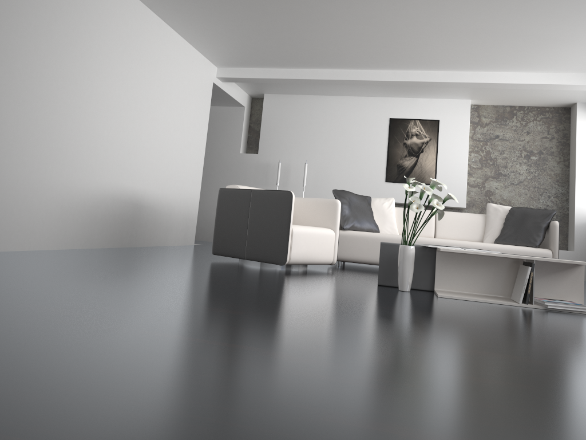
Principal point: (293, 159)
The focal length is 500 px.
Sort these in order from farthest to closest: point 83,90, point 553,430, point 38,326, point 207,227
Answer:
point 207,227 > point 83,90 > point 38,326 > point 553,430

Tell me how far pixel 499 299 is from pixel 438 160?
439 cm

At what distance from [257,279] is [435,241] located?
2.42m

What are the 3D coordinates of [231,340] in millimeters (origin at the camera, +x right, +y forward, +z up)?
(-193, 1578, -565)

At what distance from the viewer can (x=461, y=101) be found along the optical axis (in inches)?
300

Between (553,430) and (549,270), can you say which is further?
(549,270)

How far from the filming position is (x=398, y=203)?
25.7 ft

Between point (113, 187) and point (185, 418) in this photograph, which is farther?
point (113, 187)

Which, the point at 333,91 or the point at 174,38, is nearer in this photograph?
the point at 174,38

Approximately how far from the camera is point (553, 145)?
7.49 m

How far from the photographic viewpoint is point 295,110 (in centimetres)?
820

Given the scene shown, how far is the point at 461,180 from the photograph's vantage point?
7448 millimetres

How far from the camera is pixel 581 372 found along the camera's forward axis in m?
1.58

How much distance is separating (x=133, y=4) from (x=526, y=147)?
5.87 meters

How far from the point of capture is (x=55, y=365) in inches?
46.0

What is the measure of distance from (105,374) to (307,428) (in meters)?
0.49

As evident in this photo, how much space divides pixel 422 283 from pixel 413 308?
1017 millimetres

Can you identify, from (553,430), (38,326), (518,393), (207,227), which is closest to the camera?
(553,430)

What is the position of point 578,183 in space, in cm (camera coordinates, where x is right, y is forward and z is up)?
(402, 708, -33)

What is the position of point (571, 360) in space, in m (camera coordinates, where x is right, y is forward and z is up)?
(0.96, 1.74, -0.69)

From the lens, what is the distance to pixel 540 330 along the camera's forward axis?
2.32 m

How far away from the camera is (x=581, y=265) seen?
3.41m

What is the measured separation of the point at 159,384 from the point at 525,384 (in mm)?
974
